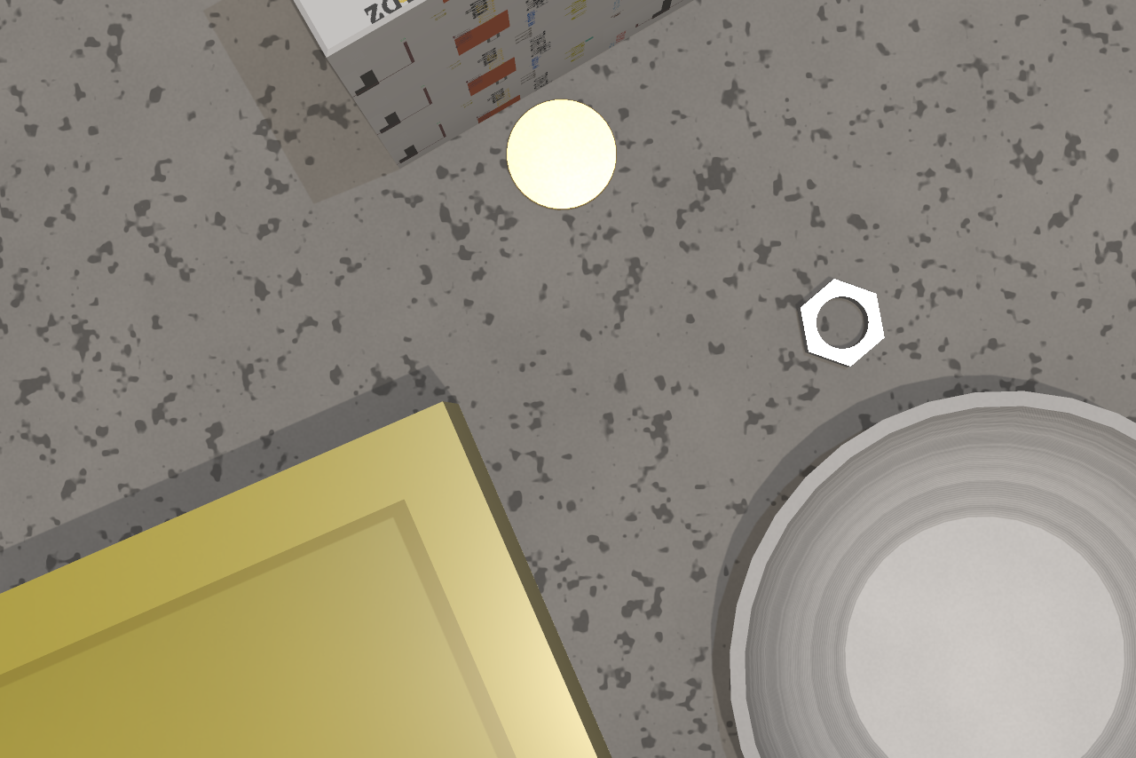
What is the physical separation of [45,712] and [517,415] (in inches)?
4.60

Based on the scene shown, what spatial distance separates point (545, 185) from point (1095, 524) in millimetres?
135

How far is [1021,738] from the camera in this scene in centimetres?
58.7

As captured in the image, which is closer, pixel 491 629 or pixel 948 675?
pixel 491 629

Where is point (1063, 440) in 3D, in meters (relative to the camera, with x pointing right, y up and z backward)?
(0.101, -0.013, -0.571)

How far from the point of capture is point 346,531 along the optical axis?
58.9 centimetres

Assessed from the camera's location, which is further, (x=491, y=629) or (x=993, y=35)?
(x=993, y=35)

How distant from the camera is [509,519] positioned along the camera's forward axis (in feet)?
1.94

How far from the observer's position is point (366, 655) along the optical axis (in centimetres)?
58.9

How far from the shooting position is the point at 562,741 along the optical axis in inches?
20.34

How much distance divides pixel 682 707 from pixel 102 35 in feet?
0.61

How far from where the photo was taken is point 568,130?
1.940 ft

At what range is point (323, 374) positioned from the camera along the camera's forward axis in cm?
59.3

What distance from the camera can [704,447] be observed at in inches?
23.32

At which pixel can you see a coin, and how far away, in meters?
[561, 154], 0.591 meters

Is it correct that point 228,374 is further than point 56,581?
Yes

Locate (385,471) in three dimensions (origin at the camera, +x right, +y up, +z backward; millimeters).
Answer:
(-34, -17, -517)

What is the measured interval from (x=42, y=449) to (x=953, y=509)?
0.19 metres
